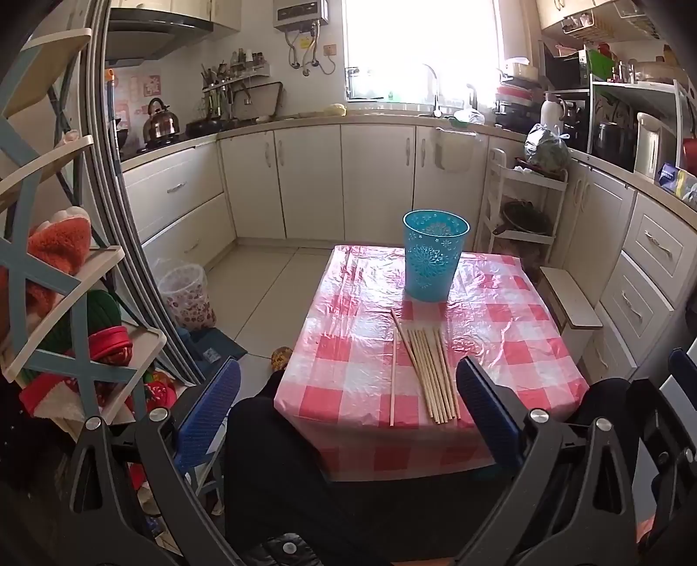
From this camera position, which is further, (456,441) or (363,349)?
(363,349)

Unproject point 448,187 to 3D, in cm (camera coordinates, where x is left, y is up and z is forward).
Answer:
(-51.6, 48.5, 123.8)

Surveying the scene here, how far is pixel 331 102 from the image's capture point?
1.546m

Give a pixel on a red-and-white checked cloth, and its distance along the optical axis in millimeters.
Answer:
(514, 330), 448 millimeters

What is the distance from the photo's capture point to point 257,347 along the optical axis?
1009 millimetres

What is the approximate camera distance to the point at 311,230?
155.6cm

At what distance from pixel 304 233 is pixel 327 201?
0.847 ft

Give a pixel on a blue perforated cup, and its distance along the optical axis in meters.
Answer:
[433,255], 0.469 meters

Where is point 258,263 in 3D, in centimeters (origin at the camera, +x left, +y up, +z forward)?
(52.6, 11.3, 152.8)

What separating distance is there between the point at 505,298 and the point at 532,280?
0.857m

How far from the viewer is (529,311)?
48.7 cm

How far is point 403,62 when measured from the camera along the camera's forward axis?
1.336 meters

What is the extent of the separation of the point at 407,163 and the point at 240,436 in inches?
51.21

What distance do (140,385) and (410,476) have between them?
0.472m

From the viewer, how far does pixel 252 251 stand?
164.7 centimetres

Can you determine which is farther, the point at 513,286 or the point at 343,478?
the point at 513,286

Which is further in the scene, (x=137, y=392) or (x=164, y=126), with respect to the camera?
(x=164, y=126)

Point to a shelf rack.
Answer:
(65, 270)

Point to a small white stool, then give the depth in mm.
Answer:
[571,300], 749 mm

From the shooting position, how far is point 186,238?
1.207 metres

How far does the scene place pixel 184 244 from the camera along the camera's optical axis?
1197 millimetres

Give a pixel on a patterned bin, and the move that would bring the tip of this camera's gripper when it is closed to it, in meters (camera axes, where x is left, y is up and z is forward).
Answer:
(187, 296), offset (0.626, -0.021, 0.794)
